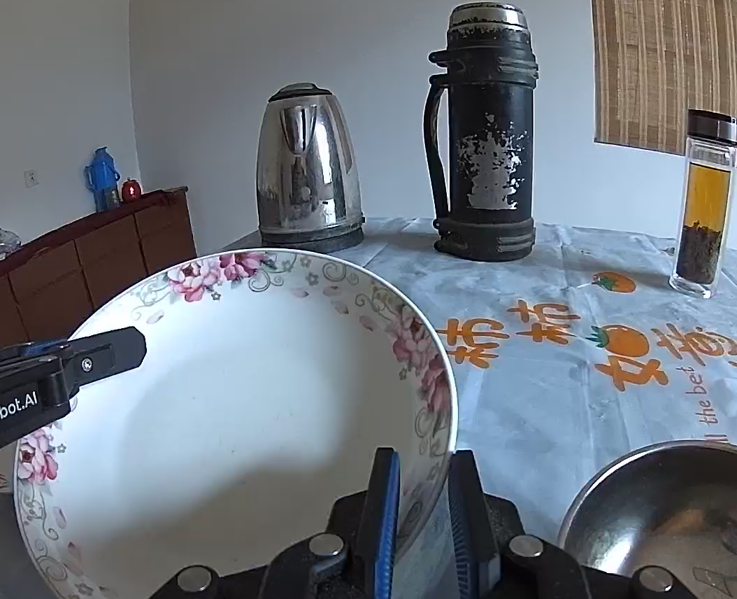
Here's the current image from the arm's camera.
Checking pixel (320, 256) against pixel (466, 184), the one with less depth is pixel (320, 256).
Pixel (319, 194) has a depth from the camera of 591 mm.
As for pixel (249, 138) and pixel (585, 307), the farther away is pixel (249, 138).
